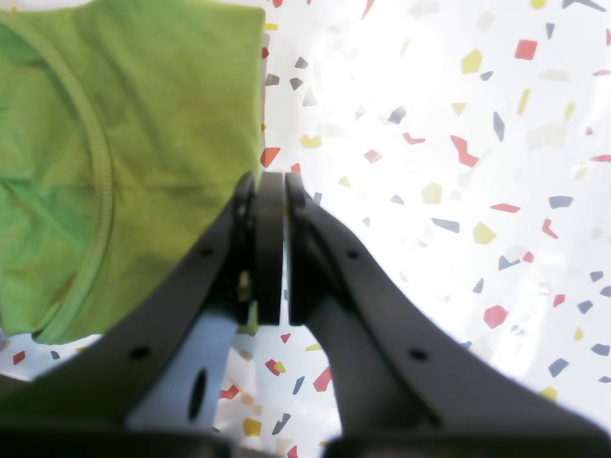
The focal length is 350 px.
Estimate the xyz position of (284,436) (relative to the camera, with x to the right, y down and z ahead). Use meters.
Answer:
(-0.015, 0.142, 0.237)

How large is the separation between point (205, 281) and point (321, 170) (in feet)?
0.47

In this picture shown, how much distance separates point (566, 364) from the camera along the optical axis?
0.698 feet

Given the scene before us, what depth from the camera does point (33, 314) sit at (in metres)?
0.20

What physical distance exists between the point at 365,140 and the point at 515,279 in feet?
0.38

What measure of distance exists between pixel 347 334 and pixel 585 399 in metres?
0.22

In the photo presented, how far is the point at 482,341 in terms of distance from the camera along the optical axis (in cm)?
21.5

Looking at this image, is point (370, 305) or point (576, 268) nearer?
point (370, 305)

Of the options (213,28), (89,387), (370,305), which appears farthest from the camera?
(213,28)

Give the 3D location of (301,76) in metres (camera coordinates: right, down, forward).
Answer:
(-0.002, -0.086, 0.196)

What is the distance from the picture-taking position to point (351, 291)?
0.240 feet

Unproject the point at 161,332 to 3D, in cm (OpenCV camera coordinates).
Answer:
(-2.6, 1.8, 6.0)

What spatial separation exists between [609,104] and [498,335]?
0.14m

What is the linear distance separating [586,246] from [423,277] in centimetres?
8.5

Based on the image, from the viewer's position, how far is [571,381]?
0.21m

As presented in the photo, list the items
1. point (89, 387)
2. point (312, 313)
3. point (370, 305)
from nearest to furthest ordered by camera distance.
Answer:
point (89, 387) → point (370, 305) → point (312, 313)

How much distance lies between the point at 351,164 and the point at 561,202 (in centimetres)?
11.3

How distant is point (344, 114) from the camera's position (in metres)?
0.20

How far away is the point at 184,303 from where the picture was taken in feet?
0.22

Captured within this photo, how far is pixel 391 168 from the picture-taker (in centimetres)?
20.1

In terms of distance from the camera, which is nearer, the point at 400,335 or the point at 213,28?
the point at 400,335

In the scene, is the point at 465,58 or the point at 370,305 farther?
the point at 465,58

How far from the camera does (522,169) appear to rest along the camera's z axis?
196mm
